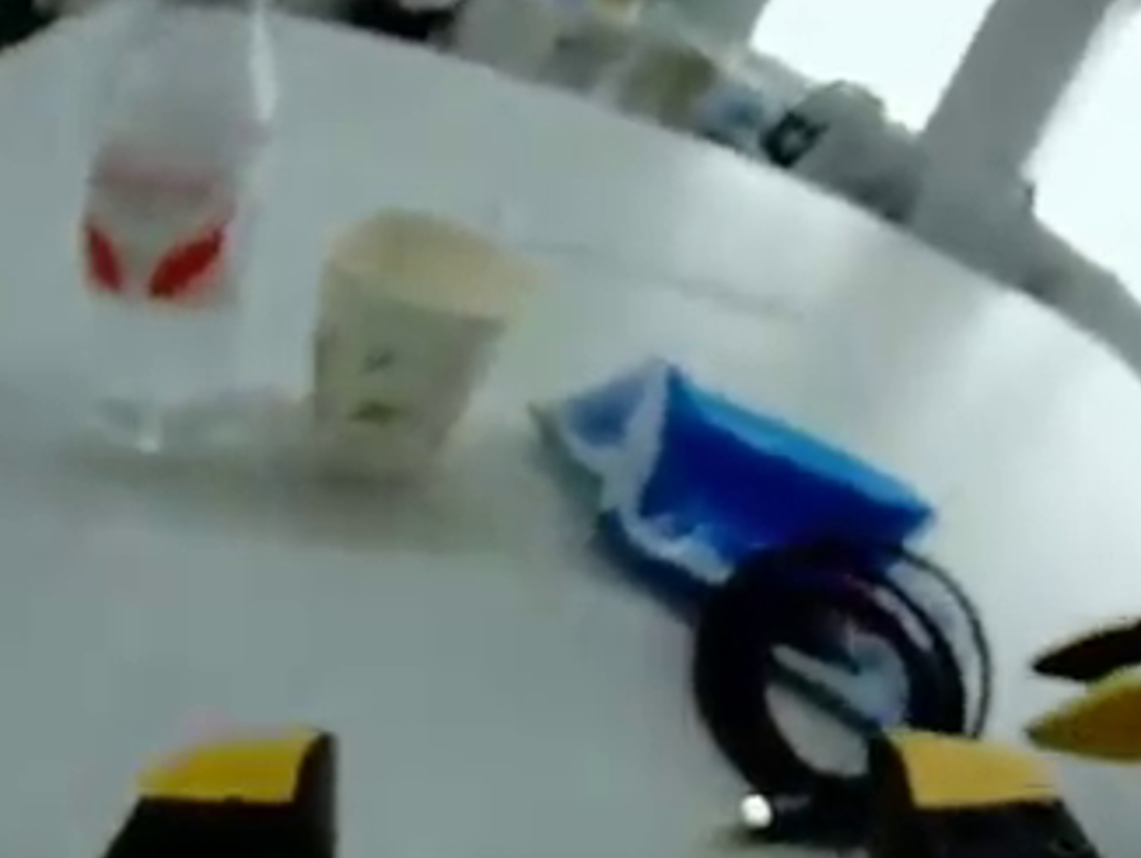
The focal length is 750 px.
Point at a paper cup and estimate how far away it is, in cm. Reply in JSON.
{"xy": [407, 337], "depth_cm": 21.3}
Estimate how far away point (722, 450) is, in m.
0.284
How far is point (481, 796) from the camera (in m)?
0.180
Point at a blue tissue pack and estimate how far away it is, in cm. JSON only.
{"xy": [726, 471], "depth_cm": 28.6}
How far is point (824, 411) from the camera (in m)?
0.470
